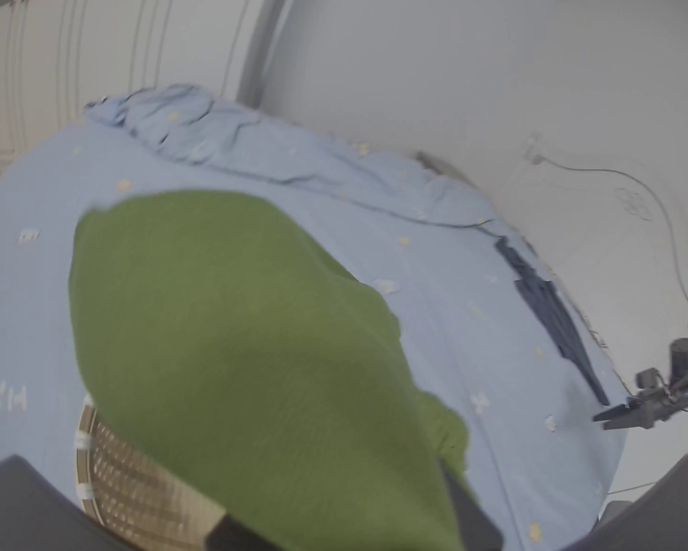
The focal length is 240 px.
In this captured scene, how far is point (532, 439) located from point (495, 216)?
0.927 m

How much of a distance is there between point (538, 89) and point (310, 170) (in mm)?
1665

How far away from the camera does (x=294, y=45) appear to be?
99.4 centimetres

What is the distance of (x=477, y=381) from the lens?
36.2 centimetres

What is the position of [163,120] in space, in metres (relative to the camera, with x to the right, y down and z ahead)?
(-0.445, -0.375, 0.449)

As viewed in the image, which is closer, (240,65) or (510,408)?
(510,408)

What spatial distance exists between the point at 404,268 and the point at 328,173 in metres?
0.316

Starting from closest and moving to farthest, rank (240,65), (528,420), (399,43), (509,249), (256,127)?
(528,420) → (256,127) → (240,65) → (509,249) → (399,43)

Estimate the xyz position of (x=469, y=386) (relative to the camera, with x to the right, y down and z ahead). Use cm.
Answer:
(20.2, 18.2, 34.7)

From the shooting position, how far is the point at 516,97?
1183mm

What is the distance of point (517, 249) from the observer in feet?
3.215

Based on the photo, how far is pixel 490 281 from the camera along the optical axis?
25.16 inches

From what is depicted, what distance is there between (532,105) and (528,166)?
445mm

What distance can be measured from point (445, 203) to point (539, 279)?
48.3cm

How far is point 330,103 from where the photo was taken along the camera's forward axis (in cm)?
129.7

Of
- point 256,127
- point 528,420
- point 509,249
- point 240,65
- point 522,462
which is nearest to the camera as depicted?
point 522,462

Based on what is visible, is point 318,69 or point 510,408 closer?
point 510,408

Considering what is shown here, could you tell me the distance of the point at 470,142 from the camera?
5.264ft

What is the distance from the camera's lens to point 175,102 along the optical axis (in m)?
0.497

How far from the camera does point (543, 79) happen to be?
973 mm

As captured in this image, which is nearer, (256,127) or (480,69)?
(256,127)

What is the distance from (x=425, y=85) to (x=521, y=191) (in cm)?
90.5

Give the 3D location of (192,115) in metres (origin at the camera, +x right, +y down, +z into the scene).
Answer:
(-0.403, -0.416, 0.507)
